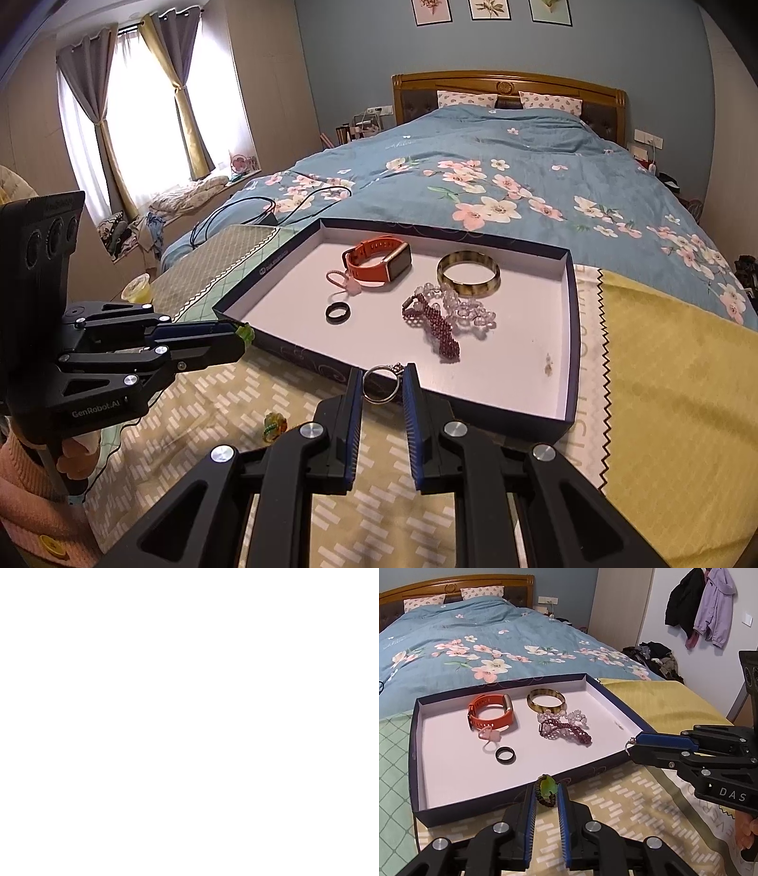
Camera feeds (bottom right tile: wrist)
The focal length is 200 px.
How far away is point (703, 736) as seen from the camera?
157mm

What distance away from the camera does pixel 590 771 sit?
20.9 centimetres

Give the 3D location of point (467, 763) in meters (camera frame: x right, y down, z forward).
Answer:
(-0.112, 0.045, 0.198)

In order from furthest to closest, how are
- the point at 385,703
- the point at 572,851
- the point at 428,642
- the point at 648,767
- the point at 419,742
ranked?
the point at 428,642
the point at 385,703
the point at 648,767
the point at 419,742
the point at 572,851

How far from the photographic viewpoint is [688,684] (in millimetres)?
1547

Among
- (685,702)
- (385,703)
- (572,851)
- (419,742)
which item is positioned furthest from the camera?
(685,702)

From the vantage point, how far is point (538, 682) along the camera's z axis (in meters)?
0.331

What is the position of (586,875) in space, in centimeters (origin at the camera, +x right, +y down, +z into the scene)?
(1.9, 12.7, 13.2)

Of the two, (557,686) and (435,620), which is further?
(435,620)

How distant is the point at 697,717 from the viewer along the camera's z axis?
0.404 metres

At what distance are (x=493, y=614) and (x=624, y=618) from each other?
1.423m

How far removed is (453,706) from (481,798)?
180mm

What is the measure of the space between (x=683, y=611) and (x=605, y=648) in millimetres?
922

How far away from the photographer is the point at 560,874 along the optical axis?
129mm

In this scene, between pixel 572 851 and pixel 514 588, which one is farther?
pixel 514 588

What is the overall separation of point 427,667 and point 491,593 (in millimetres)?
1616

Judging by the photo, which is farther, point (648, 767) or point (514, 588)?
point (514, 588)

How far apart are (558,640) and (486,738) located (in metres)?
0.909

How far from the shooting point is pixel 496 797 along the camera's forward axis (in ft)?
0.493

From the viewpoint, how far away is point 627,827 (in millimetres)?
176

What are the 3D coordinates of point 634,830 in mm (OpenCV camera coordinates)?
(71, 107, 174)

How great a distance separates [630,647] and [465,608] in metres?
1.552

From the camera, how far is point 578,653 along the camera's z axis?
87.5cm
